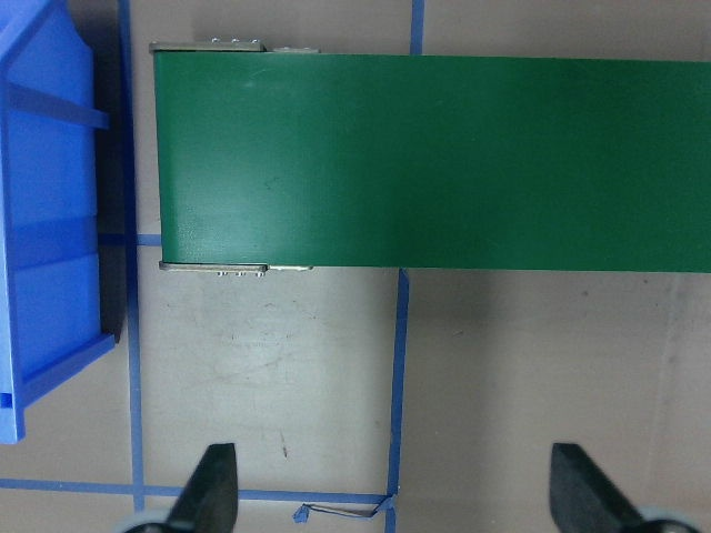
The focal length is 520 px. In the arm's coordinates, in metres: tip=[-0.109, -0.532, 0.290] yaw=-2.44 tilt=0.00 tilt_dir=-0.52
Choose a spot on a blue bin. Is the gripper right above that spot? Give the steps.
Blue bin: pixel (50, 328)
Spot straight below the gripper: (375, 296)
Error right in the image ≈ -0.242 m
Error up in the image ≈ -0.005 m
Image right, in the arm's axes = (cos(yaw), sin(yaw)) = (cos(-2.44), sin(-2.44)) = (-0.764, -0.645)
Image up, in the arm's axes = (-sin(yaw), cos(yaw)) = (0.645, -0.764)
Move = error right · image right + error up · image up = -0.242 · (-0.764, -0.645) + (-0.005) · (0.645, -0.764) = (0.182, 0.160) m
Target = tip + move = (-0.109, -0.532) + (0.182, 0.160) = (0.073, -0.372) m
Distance to move = √(0.182² + 0.160²) = 0.242 m
Lined up (within 0.02 m)? 0.242 ≥ 0.02, so no
